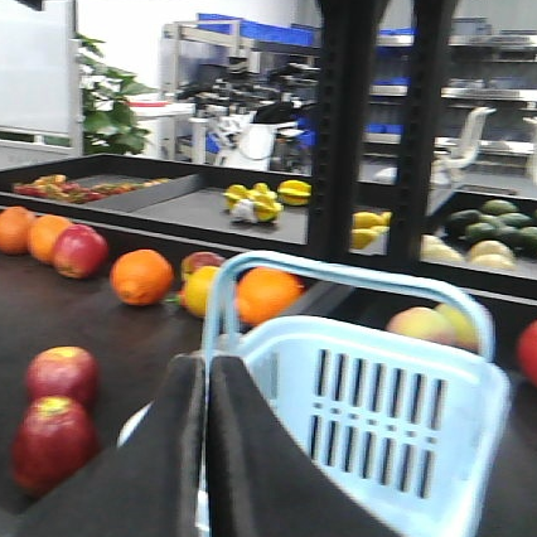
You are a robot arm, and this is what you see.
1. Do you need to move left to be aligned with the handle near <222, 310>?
no
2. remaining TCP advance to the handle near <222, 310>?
About 325 mm along the axis.
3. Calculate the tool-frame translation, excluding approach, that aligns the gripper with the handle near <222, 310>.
You'd move 16 mm to the right and 147 mm down.
